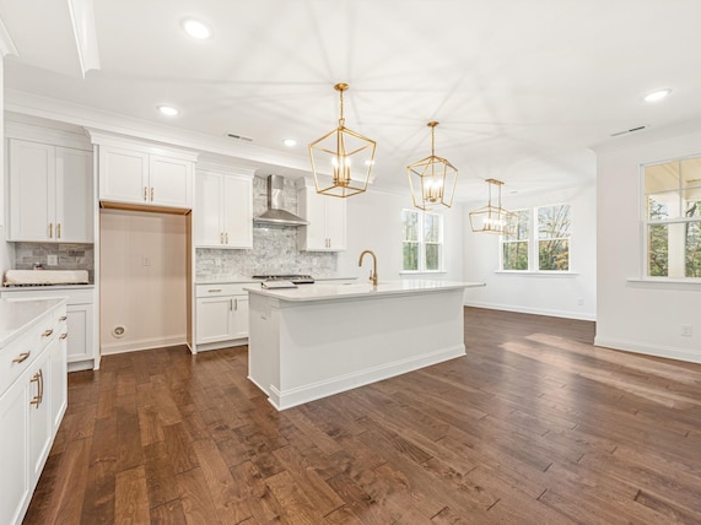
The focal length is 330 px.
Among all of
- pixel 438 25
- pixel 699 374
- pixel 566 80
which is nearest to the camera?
pixel 438 25

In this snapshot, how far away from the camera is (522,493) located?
171 centimetres

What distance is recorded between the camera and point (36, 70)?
8.59ft

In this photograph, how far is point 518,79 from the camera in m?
2.89

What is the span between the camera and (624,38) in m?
2.41

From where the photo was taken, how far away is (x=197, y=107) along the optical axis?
10.9ft

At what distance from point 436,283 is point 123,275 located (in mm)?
3930

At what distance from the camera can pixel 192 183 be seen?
4.09 meters

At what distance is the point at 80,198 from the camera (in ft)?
11.8

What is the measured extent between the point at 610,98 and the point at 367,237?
13.9ft

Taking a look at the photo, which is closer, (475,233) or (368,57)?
(368,57)

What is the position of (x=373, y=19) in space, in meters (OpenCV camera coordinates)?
(0.15, -1.59, 2.16)

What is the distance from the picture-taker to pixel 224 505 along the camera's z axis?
158 centimetres

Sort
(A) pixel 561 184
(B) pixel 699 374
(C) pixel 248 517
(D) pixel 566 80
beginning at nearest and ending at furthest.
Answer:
(C) pixel 248 517
(D) pixel 566 80
(B) pixel 699 374
(A) pixel 561 184

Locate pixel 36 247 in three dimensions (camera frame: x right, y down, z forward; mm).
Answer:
(-3516, -171, 3584)

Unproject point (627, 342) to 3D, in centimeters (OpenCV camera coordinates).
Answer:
(355, 103, 438)

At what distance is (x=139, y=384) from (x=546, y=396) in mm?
3701

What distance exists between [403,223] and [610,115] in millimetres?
4229

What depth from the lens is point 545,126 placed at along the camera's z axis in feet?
12.9

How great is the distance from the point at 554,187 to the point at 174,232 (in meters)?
7.08

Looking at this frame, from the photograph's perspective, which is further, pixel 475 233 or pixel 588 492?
pixel 475 233

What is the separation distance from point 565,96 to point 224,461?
4.12 metres

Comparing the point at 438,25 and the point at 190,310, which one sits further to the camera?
the point at 190,310
